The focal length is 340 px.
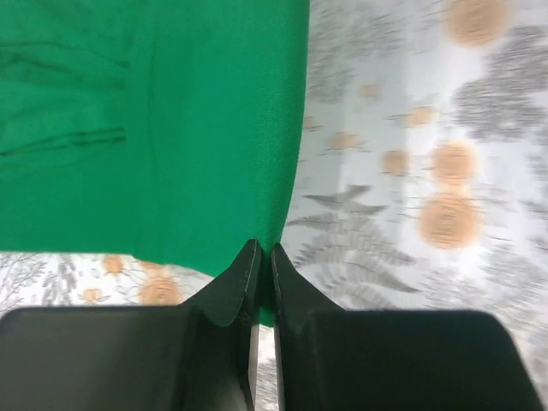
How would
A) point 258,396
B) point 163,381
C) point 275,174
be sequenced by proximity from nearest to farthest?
point 163,381, point 275,174, point 258,396

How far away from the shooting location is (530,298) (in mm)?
233

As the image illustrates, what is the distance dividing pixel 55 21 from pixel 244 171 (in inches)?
8.73

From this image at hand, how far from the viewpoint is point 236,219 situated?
25.1cm

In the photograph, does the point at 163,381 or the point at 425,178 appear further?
the point at 425,178

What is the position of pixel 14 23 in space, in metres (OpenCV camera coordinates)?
(-0.228, -0.166, 0.299)

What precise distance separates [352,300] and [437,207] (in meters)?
0.09

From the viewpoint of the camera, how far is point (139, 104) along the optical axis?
0.28 m

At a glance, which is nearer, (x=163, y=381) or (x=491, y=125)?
(x=163, y=381)

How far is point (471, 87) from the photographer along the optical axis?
239mm

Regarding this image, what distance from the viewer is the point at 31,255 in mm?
316

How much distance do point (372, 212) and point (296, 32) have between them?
0.14m

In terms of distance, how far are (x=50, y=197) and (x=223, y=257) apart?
0.17 metres

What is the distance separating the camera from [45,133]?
0.29 m

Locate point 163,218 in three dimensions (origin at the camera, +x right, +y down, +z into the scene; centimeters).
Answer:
(-8.6, 0.8, 27.8)

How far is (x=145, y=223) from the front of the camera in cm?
28.4

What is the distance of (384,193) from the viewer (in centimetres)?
25.2

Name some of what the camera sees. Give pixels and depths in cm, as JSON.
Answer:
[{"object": "cloth", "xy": [171, 128], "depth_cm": 27.3}]
